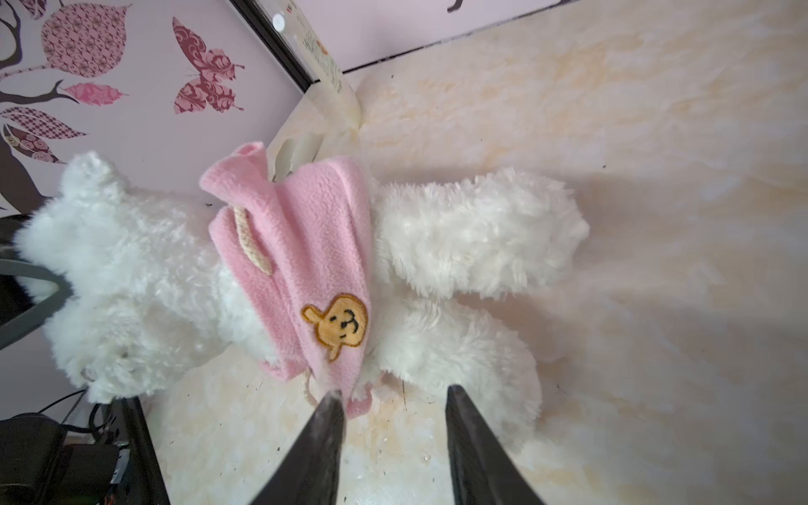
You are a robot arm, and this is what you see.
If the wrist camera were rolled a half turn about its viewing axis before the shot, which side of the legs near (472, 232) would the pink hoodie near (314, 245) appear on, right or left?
right
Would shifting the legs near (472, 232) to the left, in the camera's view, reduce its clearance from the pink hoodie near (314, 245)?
yes
